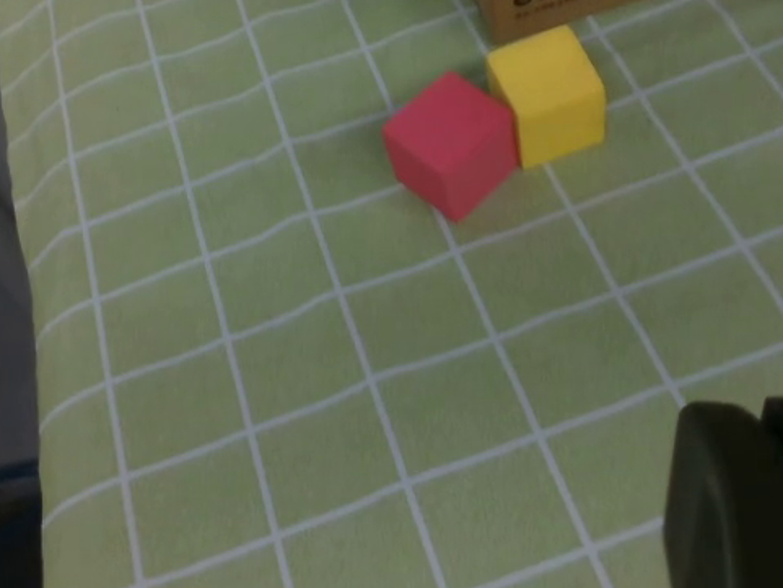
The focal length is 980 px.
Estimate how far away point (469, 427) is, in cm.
36.2
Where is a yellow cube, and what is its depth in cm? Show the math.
Location: (541, 74)
Endpoints: (528, 37), (570, 152)
Size in pixels = √((570 − 528)² + (152 − 37)²) = 122 px
True size ≈ 5.2 cm
Depth = focal length × true size ÷ size in pixels = 980 × 5.2 ÷ 122 = 41.8 cm
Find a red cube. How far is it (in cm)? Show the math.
Location: (451, 147)
Endpoints: (409, 187), (496, 101)
Size in pixels = √((496 − 409)² + (187 − 101)²) = 122 px
True size ≈ 5.2 cm
Depth = focal length × true size ÷ size in pixels = 980 × 5.2 ÷ 122 = 41.8 cm
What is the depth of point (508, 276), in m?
0.395
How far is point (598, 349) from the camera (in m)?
0.371
